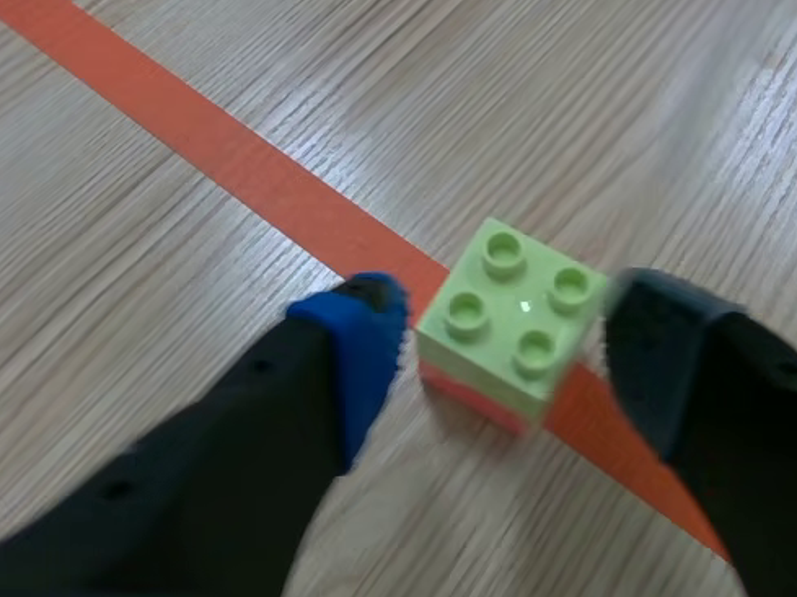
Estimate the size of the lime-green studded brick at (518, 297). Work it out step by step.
True size ≈ 3.8 cm
Edges: (469, 391), (547, 244)
Size in pixels = sqrt((547 - 469)^2 + (391 - 244)^2) = 166 px
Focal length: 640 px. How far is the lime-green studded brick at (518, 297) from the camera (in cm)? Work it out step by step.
Depth = focal length * true size / size in pixels = 640 * 3.8 / 166 = 14.7 cm
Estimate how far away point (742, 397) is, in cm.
9.9
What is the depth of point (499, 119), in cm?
20.0
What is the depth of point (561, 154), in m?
0.196
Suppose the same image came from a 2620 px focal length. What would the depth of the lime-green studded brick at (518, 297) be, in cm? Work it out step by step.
Depth = focal length * true size / size in pixels = 2620 * 3.8 / 166 = 60.0 cm
